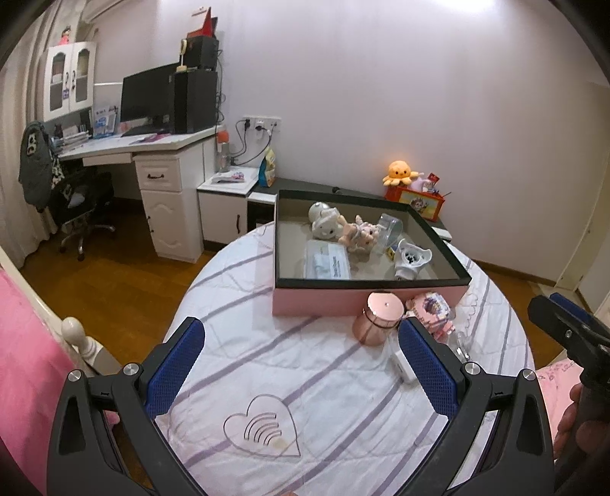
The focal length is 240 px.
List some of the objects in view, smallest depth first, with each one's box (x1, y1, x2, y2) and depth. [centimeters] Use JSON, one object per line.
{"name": "rose gold metal canister", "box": [352, 292, 405, 346], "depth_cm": 23.0}
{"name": "pink storage box", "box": [273, 190, 471, 316], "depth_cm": 25.0}
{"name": "pink plush toy", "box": [337, 215, 380, 251], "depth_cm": 34.0}
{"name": "clear plastic container", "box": [374, 213, 403, 253], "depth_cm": 37.5}
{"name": "white plush toy", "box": [308, 202, 342, 240], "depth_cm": 37.9}
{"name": "black speaker", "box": [169, 69, 217, 134], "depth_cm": 93.5}
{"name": "white desk", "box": [59, 125, 225, 262], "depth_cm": 96.7}
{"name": "black computer monitor", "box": [120, 63, 178, 128], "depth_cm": 104.2}
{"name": "orange octopus plush", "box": [383, 161, 419, 186], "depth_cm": 119.8}
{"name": "pink plush toy", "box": [408, 173, 433, 192], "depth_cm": 119.9}
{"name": "white wall cabinet", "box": [199, 192, 247, 244], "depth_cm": 127.6}

